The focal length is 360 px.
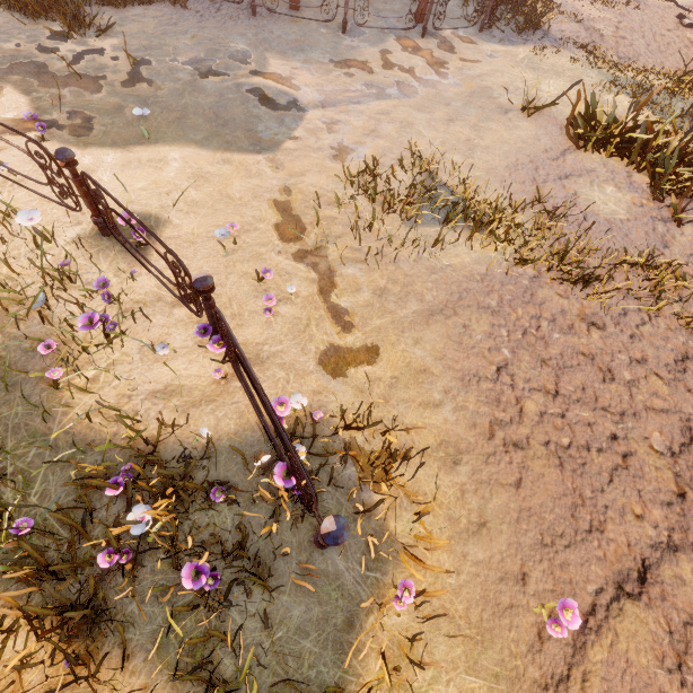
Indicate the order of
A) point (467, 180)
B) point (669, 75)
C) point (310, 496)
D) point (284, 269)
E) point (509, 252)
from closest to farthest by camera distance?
point (310, 496) < point (284, 269) < point (509, 252) < point (467, 180) < point (669, 75)

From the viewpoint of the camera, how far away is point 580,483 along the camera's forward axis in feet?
10.9

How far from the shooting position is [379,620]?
243 centimetres

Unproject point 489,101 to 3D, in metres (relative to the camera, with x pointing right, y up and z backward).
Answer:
(2.85, 4.89, -7.23)

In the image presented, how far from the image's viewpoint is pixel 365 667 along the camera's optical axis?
8.04ft

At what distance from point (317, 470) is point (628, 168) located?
25.1 ft

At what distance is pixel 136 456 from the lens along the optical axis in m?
2.49

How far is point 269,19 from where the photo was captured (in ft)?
26.0

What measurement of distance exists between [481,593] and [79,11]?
10350 mm

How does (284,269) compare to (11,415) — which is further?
(284,269)

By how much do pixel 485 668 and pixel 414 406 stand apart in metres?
1.95

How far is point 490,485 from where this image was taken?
322 centimetres

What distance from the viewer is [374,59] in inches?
303

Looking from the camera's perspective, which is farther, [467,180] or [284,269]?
[467,180]

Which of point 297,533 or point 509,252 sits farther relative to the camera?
point 509,252

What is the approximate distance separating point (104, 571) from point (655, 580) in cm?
412

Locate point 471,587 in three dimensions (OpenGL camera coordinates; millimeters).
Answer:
(952, -1841, -2775)

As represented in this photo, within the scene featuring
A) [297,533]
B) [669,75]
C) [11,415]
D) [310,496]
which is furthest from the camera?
[669,75]

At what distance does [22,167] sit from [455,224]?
18.0 feet

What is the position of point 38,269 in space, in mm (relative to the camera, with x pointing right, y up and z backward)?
(-2894, 726, -3360)

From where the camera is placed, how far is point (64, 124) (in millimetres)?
5047

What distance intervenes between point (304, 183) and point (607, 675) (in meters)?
5.83

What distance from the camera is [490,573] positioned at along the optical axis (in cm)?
284
